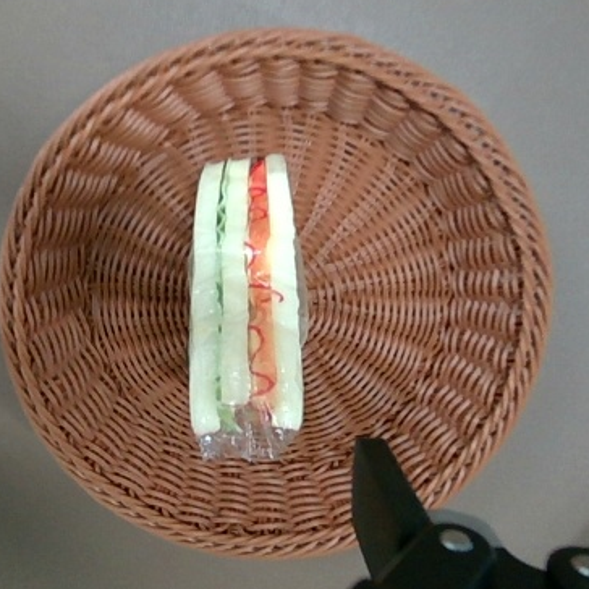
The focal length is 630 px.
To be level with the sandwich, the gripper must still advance 12 cm.
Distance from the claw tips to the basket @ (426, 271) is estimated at 25 cm.
